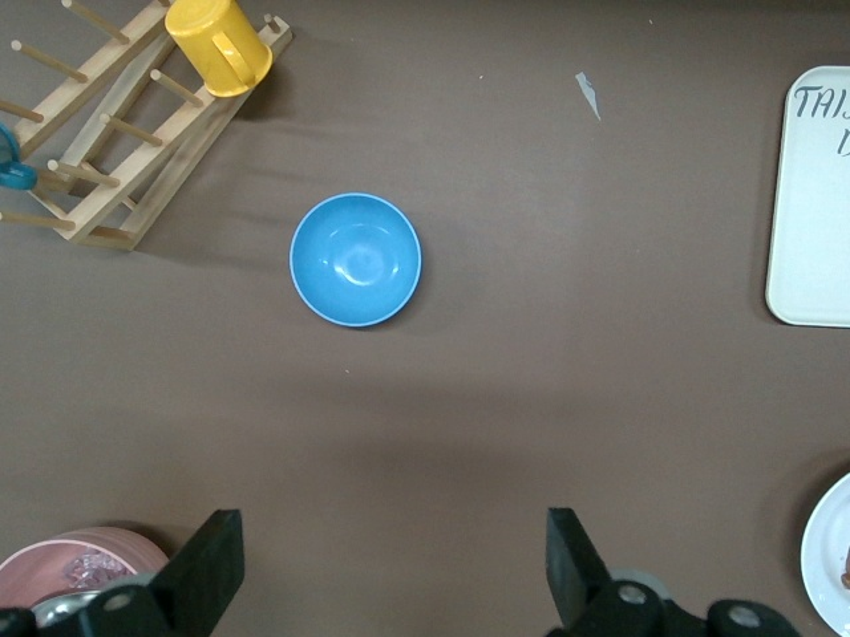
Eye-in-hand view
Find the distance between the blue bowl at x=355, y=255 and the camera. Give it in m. 0.556 metres
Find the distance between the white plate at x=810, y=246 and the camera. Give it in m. 0.539 metres
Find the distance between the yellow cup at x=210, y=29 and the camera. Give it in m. 0.442 metres
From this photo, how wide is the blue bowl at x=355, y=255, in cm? 13.3 centimetres
